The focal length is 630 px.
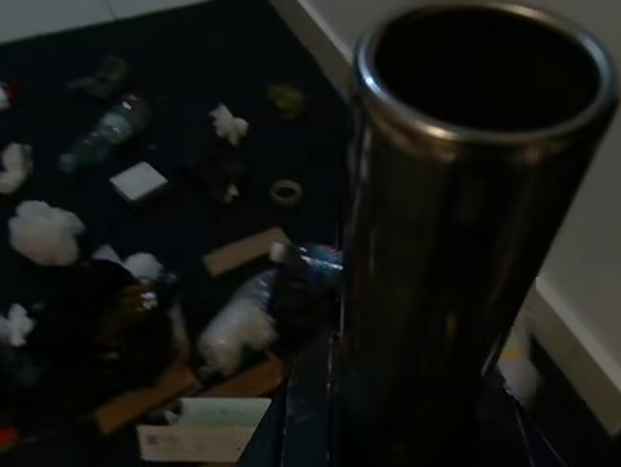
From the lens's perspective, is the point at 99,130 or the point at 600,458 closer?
the point at 600,458

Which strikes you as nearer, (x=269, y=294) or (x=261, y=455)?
(x=261, y=455)

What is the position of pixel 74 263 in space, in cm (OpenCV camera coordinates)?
(-35.2, 4.6, 95.2)

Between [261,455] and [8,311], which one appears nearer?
[261,455]

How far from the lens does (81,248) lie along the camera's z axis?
0.968m

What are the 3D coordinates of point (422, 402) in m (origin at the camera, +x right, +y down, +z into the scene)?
(0.012, 0.018, 0.065)

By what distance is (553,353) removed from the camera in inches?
32.95

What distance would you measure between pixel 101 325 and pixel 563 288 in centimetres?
59.6

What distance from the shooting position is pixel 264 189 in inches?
41.54

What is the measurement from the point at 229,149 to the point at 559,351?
2.107 ft

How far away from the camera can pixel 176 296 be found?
2.999 feet

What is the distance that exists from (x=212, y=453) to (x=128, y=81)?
783 mm

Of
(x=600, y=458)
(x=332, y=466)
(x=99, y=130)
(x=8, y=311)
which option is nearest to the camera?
(x=332, y=466)

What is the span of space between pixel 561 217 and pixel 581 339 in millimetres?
799

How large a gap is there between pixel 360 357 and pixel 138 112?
1145 millimetres

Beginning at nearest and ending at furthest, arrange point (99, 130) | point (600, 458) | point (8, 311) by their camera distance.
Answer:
point (600, 458) < point (8, 311) < point (99, 130)

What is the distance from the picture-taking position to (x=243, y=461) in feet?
0.253

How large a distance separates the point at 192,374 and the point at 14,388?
21.8 cm

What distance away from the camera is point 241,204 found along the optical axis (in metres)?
1.034

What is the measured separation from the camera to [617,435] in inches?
30.37

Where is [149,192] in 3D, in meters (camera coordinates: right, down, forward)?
(-0.260, -0.065, 1.028)

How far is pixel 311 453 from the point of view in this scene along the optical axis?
0.226ft

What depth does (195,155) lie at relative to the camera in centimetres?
109.3
